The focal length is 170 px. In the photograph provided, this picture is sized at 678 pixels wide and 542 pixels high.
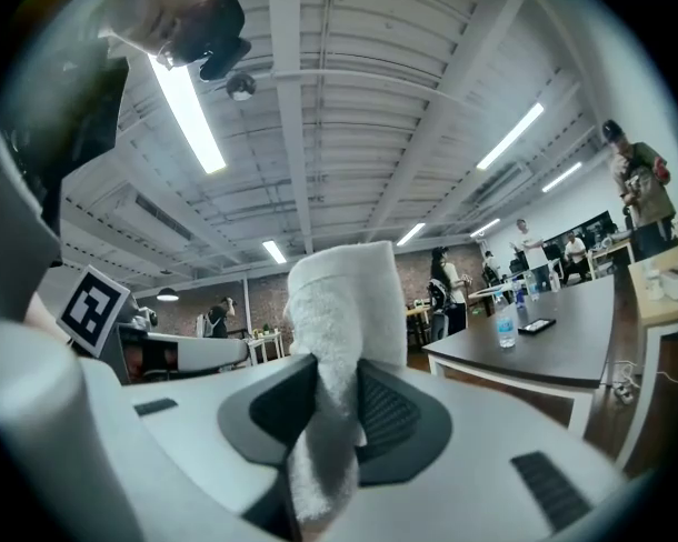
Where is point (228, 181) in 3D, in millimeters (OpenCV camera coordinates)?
(-1528, -1236, 1913)

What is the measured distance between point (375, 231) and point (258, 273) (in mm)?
3371

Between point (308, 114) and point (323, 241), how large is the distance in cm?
337.4

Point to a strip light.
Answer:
(190, 110)

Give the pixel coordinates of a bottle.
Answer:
(502, 321)

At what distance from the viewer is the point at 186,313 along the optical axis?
3915 mm

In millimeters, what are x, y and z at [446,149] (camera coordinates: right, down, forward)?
(1676, -1904, 2018)

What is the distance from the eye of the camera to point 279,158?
181.6 cm

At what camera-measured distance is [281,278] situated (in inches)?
180.40

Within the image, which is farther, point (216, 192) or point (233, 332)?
point (233, 332)

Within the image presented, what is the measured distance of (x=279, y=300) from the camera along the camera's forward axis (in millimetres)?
4437

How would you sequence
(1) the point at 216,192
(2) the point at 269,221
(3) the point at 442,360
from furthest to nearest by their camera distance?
(2) the point at 269,221, (1) the point at 216,192, (3) the point at 442,360

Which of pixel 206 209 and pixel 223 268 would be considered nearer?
pixel 206 209

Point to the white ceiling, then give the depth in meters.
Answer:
[372, 121], 1.543 meters

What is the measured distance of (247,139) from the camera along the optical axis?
143.4 cm

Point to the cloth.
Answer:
[340, 311]

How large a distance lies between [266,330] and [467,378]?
12.448 ft

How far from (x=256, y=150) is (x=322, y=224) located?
7.359ft

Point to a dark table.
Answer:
(538, 341)

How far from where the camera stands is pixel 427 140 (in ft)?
5.198

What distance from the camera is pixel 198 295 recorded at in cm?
410.7

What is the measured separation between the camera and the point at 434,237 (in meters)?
4.993
